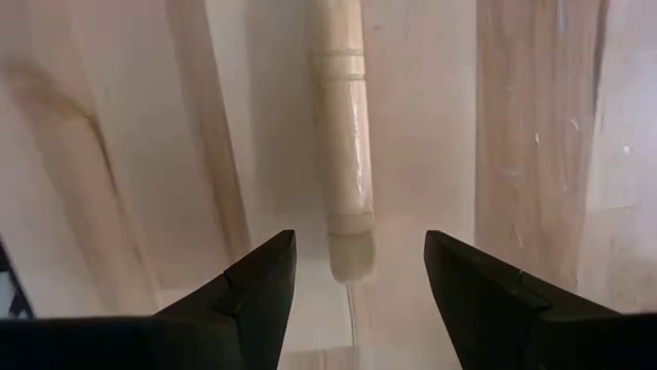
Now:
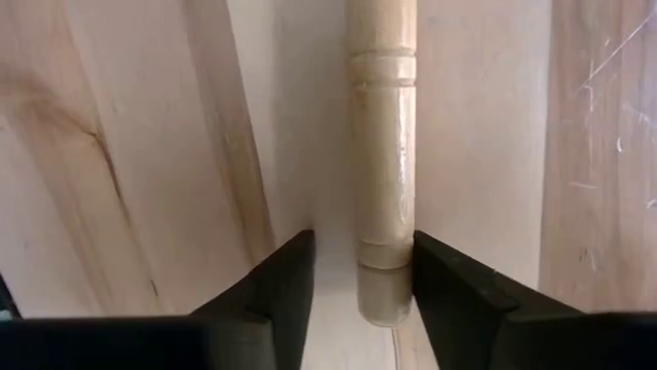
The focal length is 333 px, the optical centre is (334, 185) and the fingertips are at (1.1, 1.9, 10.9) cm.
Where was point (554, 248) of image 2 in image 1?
[487, 224]
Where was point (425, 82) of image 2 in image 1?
[374, 80]
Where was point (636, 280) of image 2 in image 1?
[558, 254]
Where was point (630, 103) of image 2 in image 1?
[545, 101]
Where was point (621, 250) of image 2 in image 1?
[543, 228]
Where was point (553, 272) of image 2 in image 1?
[487, 246]
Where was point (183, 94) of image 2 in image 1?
[168, 87]
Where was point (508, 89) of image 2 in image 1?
[443, 87]
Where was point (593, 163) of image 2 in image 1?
[516, 153]
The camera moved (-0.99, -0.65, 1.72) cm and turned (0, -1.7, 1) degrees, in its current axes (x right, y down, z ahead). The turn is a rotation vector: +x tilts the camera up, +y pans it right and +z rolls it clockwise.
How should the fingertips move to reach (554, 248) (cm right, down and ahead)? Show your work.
Same point in image 1: (487, 224)
Lens distortion: small
With the camera's turn undone = (487, 224) rotated by (0, 1.7, -1) degrees = (500, 222)
Disparity in x = 500 - 554 = -54 px
Pixels from centre = 500 - 334 = 166 px
Depth = (focal length × move right - pixels from centre × move ahead) / disparity = (333 × (-0.99) - 166 × 1.72) / (-54) = (-329.67 - 285.52) / (-54) = -615.19 / (-54) = 11.4 cm
Right of the camera = (x - centre x) × depth / focal length = (554 - 334) × 11.4 / 333 = 7.5 cm
Down from the camera = (y - centre y) × depth / focal length = (248 - 185) × 11.4 / 333 = 2.2 cm
Offset = (right, down, depth) - fingertips = (7.5, 2.2, 11.4) - (1.1, 1.9, 10.9) = (6.4, 0.3, 0.5) cm
If I closed now, would that point be between the fingertips? no
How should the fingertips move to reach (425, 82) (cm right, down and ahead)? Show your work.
Same point in image 1: (374, 80)
Lens distortion: small
With the camera's turn undone = (374, 80) rotated by (0, 1.7, -1) degrees = (382, 79)
Disparity in x = 382 - 425 = -43 px
Pixels from centre = 382 - 334 = 48 px
Depth = (focal length × move right - pixels from centre × move ahead) / disparity = (333 × (-0.99) - 48 × 1.72) / (-43) = (-329.67 - 82.56) / (-43) = -412.23 / (-43) = 9.6 cm
Right of the camera = (x - centre x) × depth / focal length = (425 - 334) × 9.6 / 333 = 2.6 cm
Down from the camera = (y - centre y) × depth / focal length = (82 - 185) × 9.6 / 333 = -3.0 cm
Offset = (right, down, depth) - fingertips = (2.6, -3.0, 9.6) - (1.1, 1.9, 10.9) = (1.5, -4.9, -1.3) cm
If I closed now, would that point be between the fingertips? no
